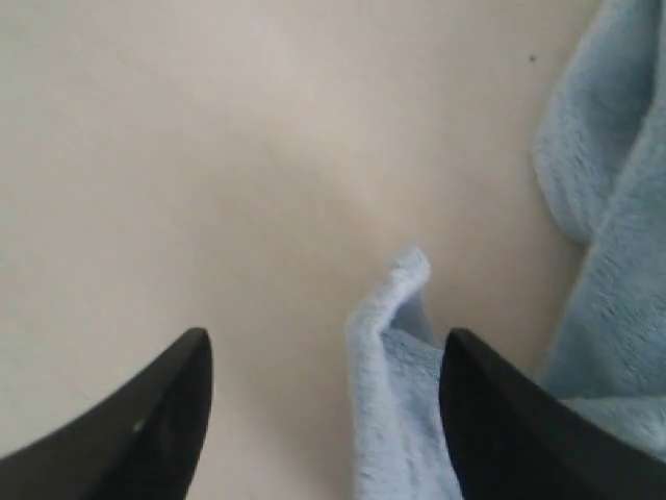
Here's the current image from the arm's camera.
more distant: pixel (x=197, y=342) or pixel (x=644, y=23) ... Pixel (x=644, y=23).
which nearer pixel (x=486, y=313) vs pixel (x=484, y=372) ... Pixel (x=484, y=372).
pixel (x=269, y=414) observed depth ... 9.3 inches.
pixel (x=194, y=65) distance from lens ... 10.7 inches.
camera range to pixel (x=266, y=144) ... 10.0 inches.
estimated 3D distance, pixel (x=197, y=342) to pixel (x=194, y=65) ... 8.0 inches.
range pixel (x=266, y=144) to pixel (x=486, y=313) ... 5.1 inches.
